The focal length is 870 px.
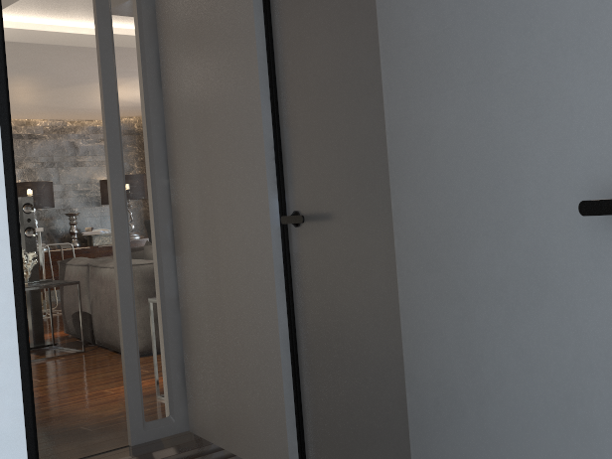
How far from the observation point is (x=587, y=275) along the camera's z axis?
5.17 feet

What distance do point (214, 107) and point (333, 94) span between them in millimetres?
904

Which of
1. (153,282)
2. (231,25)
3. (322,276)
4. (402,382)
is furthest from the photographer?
(153,282)

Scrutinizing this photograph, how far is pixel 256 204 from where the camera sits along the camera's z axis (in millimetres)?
3334

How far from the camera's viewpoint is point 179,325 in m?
4.23

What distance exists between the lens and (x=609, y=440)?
1.56 m

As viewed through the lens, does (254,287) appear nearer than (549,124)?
No

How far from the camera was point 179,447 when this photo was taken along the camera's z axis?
3957 millimetres

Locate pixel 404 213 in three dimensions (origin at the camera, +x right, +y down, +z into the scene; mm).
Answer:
(239, -40, 2107)

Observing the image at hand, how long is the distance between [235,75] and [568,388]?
2124 millimetres

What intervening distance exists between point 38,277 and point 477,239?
6502 mm

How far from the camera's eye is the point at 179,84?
3.98 meters

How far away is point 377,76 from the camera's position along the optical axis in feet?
8.57

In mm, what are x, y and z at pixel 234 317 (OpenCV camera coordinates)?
(-280, 354, 3617)

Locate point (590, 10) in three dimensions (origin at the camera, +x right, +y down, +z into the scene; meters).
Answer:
(0.51, -0.40, 1.51)

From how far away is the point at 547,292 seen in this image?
1.68 metres

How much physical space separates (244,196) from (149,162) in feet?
2.99

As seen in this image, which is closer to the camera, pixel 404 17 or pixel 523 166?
pixel 523 166

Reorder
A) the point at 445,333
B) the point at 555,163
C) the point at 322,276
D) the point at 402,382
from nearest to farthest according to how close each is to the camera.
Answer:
the point at 555,163, the point at 445,333, the point at 402,382, the point at 322,276

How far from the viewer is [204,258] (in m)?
3.88

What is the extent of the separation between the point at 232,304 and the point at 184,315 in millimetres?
611

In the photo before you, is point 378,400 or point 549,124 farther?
point 378,400

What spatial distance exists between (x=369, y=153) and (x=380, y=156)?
65 millimetres
